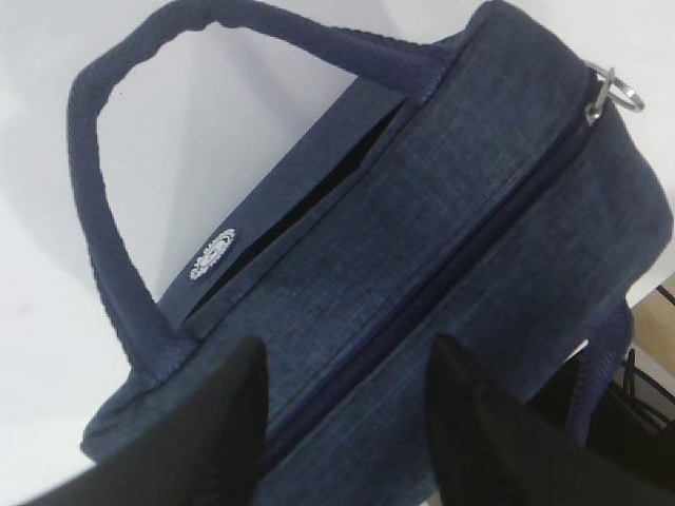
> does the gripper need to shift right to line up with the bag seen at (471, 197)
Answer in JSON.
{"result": true}
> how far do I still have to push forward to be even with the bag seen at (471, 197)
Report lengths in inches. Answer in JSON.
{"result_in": 2.7}
